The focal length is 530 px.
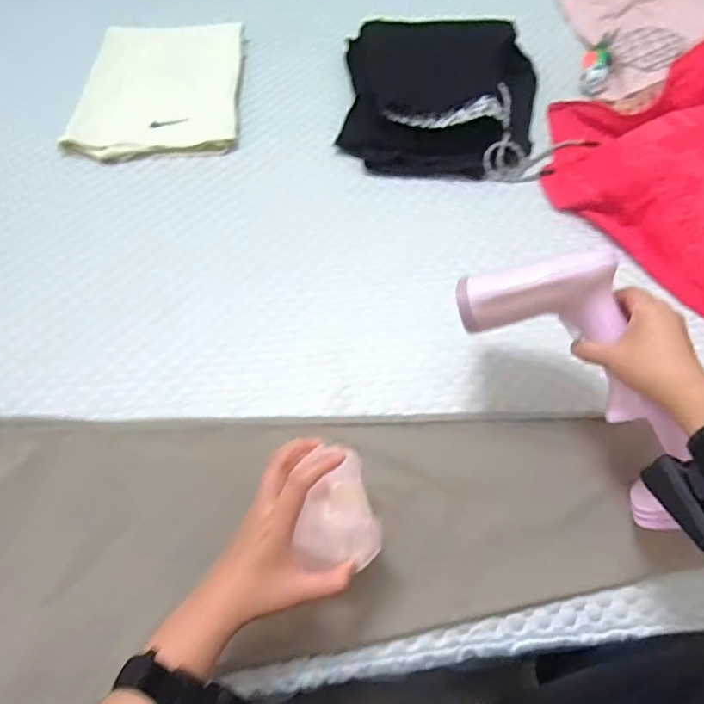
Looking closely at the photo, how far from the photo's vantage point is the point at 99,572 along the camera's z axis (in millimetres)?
478

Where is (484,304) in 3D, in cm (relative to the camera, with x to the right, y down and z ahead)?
(11.3, -4.0, 45.2)

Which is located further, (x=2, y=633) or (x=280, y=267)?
(x=280, y=267)

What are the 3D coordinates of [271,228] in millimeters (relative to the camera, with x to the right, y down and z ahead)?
(-106, -162, 706)

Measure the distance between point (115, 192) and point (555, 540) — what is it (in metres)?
0.705

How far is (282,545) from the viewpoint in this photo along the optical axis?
38.2 centimetres

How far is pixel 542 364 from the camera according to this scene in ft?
1.922

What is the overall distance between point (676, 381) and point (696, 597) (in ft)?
0.741

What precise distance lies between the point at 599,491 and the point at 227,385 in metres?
0.394

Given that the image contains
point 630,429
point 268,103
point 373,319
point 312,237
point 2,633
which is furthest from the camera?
point 268,103

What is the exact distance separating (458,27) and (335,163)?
1.085 feet

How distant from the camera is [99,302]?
64.7 centimetres

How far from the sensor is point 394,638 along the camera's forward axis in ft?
1.478

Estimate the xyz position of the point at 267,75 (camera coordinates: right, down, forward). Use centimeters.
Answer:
(-13.8, -45.2, 88.8)

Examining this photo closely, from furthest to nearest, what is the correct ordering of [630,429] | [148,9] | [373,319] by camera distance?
[148,9] → [373,319] → [630,429]

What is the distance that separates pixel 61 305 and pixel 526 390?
55.6 cm

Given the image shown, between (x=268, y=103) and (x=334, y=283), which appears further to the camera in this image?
(x=268, y=103)

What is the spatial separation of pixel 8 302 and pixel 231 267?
0.893 feet

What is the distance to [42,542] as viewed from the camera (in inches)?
18.62

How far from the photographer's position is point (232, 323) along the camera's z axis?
618 mm

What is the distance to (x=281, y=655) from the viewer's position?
444mm

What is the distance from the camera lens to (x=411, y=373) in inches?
22.87
